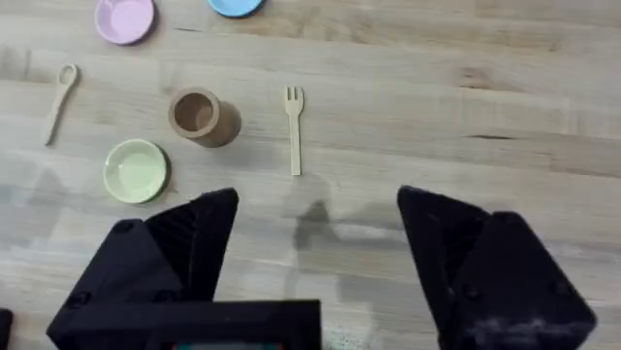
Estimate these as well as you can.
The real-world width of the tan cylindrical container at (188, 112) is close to 5.4 cm.
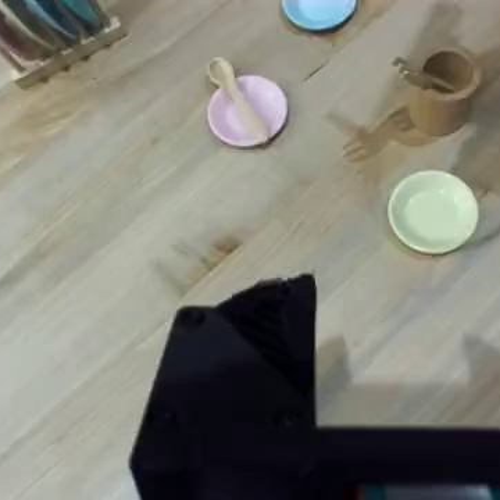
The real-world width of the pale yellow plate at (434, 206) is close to 7.7 cm.
